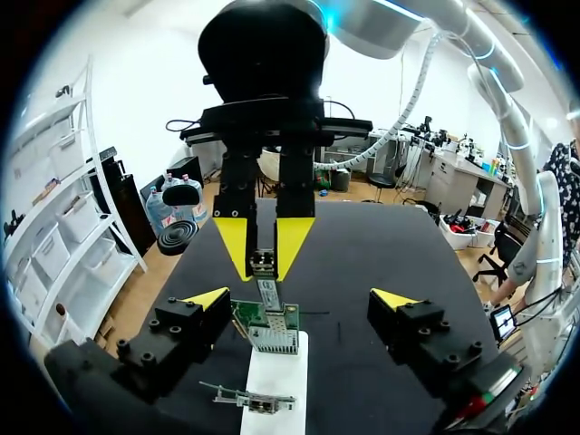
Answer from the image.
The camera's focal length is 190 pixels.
The distance from the camera to the optical module @ (264, 265) is 0.4 feet.
By my estimate, the spot at pixel (228, 205) is 0.4 feet from the camera.
Relative to the camera, the spot at pixel (408, 132) sits at a depth of 6.6 feet.
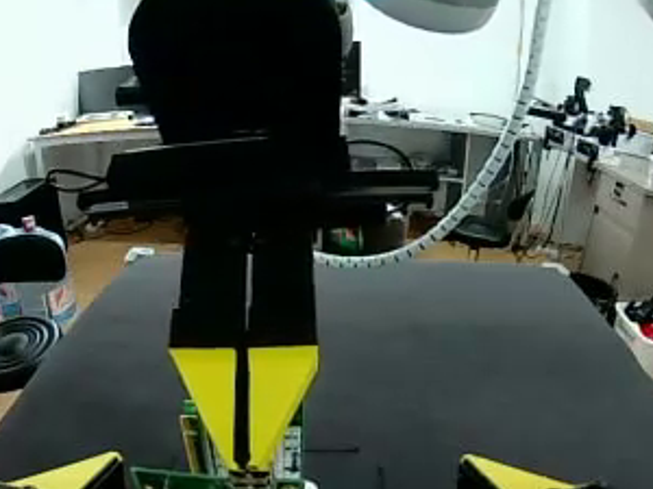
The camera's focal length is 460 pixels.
The distance from the camera to the spot at pixel (641, 281) is 5.5 feet.
By my estimate, the spot at pixel (530, 337) is 1.6 feet from the camera.
Relative to the camera, the spot at pixel (371, 209) sits at a depth of 0.6 feet.
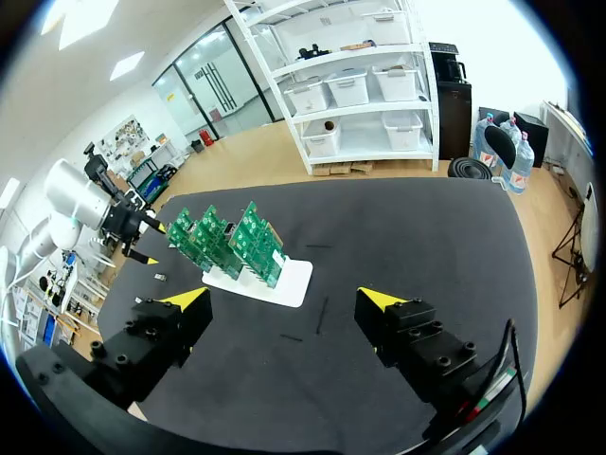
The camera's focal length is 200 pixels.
The distance from the camera to the spot at pixel (251, 113) is 11.0 feet.
By my estimate, the white stand @ (284, 282) is 1.0 feet from the camera.
Relative to the camera, the spot at pixel (208, 157) sits at a depth of 10.9 feet.
